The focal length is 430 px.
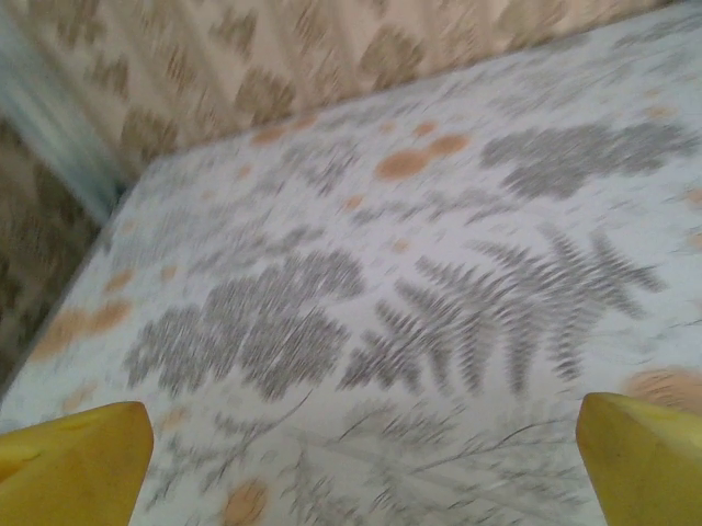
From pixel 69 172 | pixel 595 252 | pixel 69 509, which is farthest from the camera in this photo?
pixel 69 172

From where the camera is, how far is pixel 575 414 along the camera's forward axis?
16.7cm

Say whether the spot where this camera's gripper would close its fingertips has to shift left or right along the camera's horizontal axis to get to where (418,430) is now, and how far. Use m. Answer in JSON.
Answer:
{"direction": "right", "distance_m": 0.025}

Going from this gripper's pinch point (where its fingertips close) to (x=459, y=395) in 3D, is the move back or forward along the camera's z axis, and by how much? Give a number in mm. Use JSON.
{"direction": "forward", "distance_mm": 93}

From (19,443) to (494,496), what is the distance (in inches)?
5.76

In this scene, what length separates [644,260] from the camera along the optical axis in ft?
0.69

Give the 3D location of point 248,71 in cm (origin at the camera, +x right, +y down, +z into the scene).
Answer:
(-11.1, -20.0, 44.3)

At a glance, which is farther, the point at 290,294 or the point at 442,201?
the point at 442,201

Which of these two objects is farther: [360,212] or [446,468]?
[360,212]

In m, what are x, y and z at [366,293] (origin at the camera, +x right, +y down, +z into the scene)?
(0.007, 0.017, 0.247)

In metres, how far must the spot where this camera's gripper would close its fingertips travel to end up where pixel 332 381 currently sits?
0.12

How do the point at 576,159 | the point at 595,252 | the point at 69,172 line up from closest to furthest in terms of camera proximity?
the point at 595,252 < the point at 576,159 < the point at 69,172

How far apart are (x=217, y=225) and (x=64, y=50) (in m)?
0.27

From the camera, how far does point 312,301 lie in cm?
25.4

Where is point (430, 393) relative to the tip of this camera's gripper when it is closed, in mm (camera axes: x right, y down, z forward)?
(32, 24, 97)

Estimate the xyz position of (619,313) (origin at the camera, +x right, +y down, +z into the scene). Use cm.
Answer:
(12.0, 2.3, 19.3)

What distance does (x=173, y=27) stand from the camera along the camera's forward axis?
16.29 inches

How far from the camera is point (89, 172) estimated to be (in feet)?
1.58

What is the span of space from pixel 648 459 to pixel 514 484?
97 mm

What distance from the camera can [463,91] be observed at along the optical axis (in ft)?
1.30

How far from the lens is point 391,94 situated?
438 mm

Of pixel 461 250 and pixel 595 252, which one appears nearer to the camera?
pixel 595 252

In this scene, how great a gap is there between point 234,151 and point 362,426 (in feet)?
1.13

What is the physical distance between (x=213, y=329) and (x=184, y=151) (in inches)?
11.85

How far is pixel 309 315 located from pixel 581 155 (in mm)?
207

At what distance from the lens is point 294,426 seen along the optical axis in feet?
0.65

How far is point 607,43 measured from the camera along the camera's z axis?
0.39 metres
